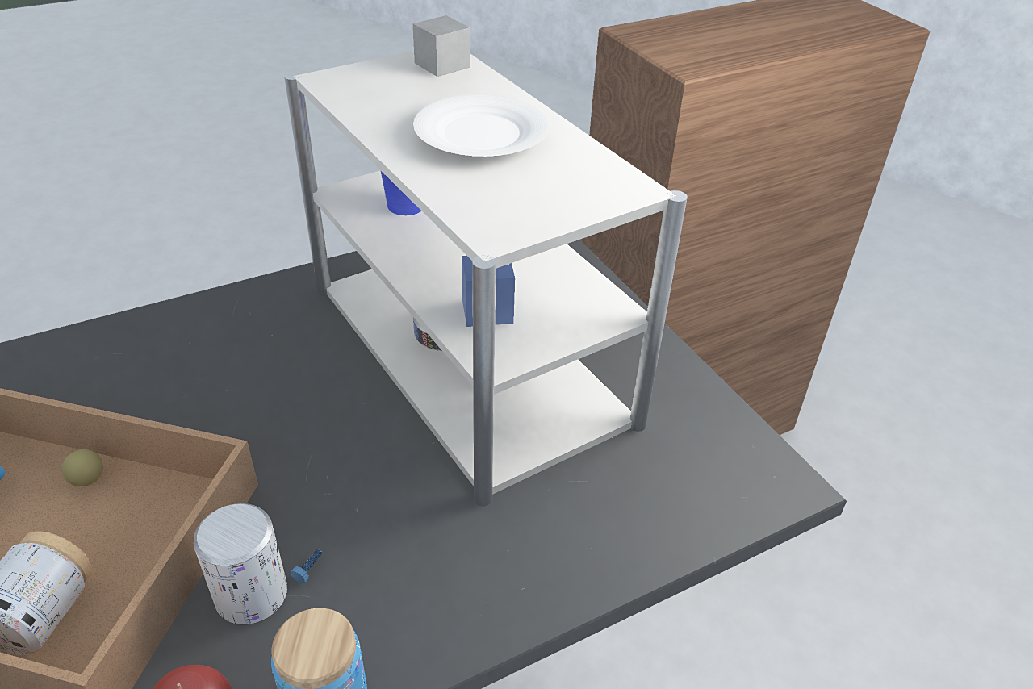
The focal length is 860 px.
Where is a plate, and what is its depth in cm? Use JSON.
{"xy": [481, 125], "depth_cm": 98.9}
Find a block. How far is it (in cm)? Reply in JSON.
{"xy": [441, 45], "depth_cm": 107.5}
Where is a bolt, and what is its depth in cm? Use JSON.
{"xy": [302, 572], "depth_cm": 90.9}
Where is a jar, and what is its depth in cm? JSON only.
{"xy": [38, 589], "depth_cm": 82.3}
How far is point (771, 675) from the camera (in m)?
1.732
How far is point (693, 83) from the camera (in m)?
1.375
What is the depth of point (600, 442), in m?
1.086
